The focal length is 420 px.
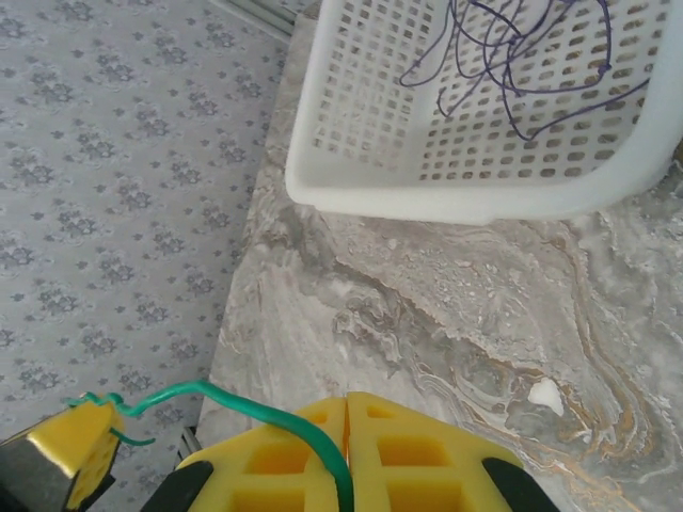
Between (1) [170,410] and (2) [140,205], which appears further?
(1) [170,410]

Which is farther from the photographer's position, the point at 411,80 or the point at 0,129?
the point at 0,129

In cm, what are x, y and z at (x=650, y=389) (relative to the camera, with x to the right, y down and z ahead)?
(15.0, 6.5, 20.1)

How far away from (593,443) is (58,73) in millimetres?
715

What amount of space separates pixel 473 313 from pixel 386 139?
0.163 metres

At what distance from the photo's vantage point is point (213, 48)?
669 mm

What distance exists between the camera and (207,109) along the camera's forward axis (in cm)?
67.6

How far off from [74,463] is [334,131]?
28.1 centimetres

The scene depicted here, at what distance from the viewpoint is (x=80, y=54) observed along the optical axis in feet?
1.881

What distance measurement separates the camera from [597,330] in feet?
0.741

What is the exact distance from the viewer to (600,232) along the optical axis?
0.234 meters

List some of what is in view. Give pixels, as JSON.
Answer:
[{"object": "cable", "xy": [247, 403]}]

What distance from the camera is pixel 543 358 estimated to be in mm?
246

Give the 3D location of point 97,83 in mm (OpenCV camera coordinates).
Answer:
(-350, -247, 588)

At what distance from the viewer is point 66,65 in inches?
22.30

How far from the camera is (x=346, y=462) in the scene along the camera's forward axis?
0.210 ft

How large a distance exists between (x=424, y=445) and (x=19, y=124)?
682 millimetres

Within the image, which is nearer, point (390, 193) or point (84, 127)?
point (390, 193)
